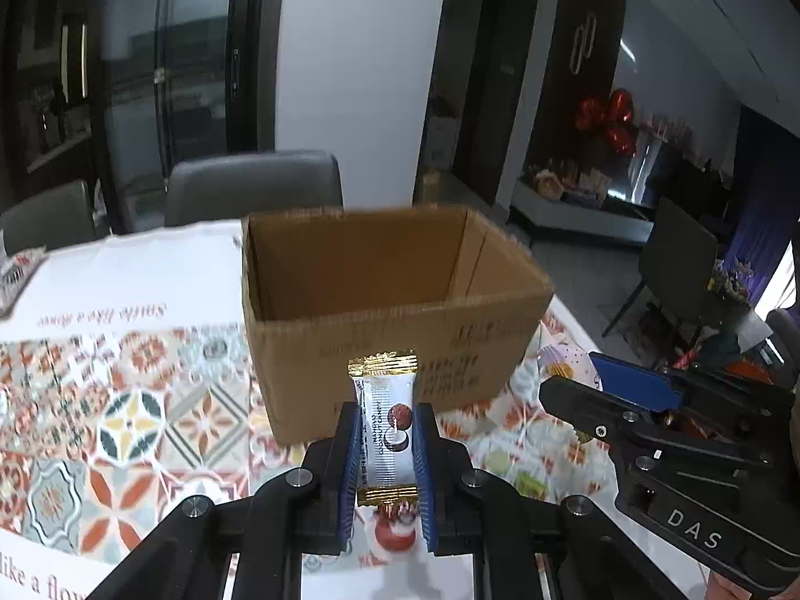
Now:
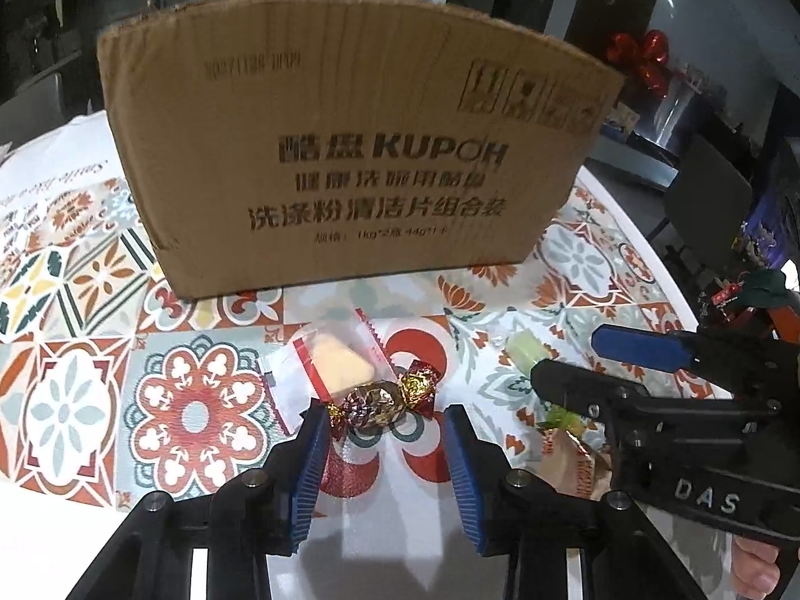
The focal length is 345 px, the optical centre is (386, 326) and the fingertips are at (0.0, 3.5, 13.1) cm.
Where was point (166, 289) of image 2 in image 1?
[265, 437]
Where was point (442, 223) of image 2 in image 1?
[441, 395]
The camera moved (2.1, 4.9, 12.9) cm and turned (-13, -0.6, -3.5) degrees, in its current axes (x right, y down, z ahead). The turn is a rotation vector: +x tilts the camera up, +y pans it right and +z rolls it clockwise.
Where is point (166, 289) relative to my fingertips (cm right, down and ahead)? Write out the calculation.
Same point in image 1: (265, 437)
Lens distortion: too large to triangulate
Depth ≈ 17.8 cm
Right of the camera ≈ -13.3 cm
Down from the camera ≈ -2.3 cm
Offset = (right, down, depth) - fingertips = (-13.3, -2.3, 17.8) - (0.0, 3.5, 13.1) = (-13.3, -5.8, 4.7) cm
Between the fingers? no
